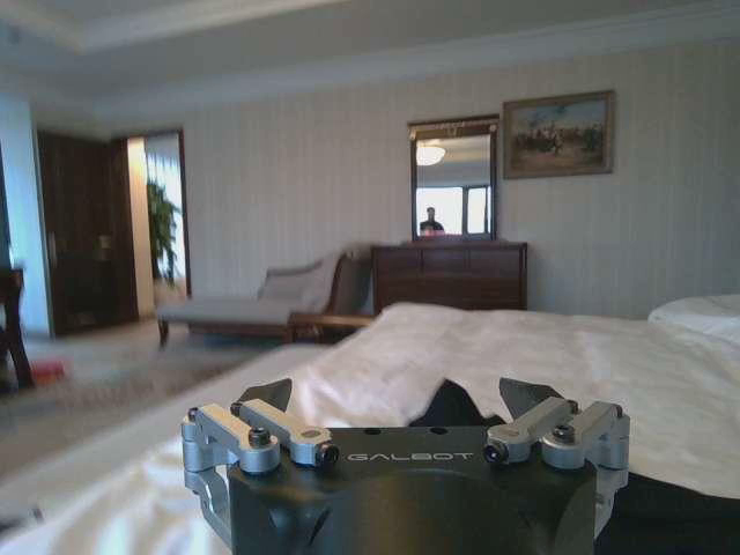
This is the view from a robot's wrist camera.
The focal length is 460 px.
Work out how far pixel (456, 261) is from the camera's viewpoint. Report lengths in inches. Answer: 131 in
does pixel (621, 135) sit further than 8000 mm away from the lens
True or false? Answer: False
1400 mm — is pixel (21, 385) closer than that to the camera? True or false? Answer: False
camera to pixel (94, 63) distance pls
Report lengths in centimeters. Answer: 380 cm
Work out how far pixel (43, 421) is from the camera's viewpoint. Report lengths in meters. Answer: 2.35 m
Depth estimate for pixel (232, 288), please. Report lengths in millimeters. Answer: 4485 mm
